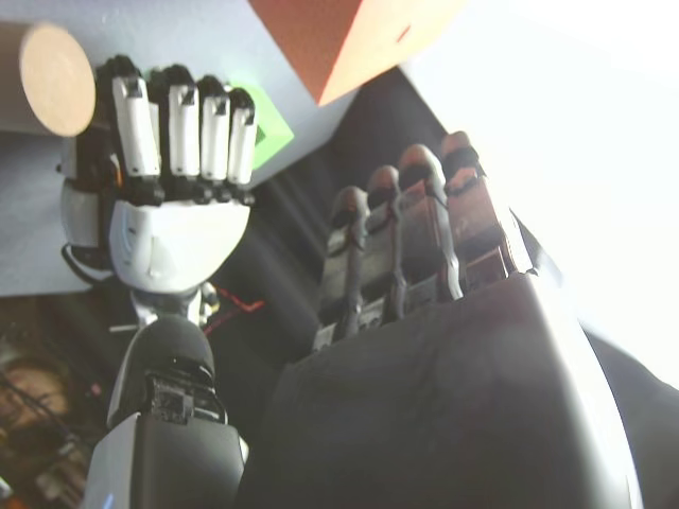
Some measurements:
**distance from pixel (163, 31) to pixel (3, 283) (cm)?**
39.3 centimetres

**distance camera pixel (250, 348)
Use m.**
0.853 metres

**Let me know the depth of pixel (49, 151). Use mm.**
260 millimetres

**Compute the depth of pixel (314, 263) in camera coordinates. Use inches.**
34.6 inches

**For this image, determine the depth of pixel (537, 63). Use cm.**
49.7 centimetres

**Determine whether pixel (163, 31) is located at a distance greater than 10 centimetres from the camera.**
yes

